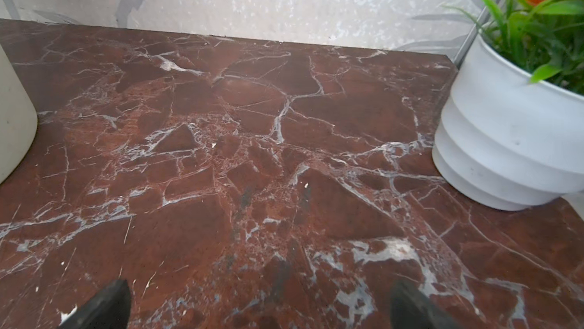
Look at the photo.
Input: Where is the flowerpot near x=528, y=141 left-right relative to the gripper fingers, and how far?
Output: 7.3 inches right
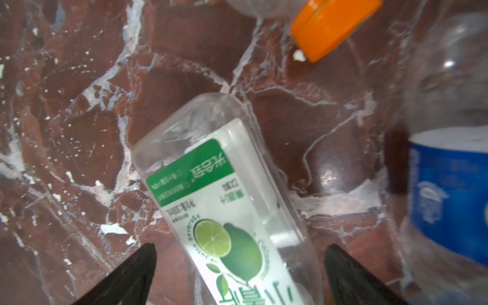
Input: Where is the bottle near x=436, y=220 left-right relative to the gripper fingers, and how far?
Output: 3.5 inches right
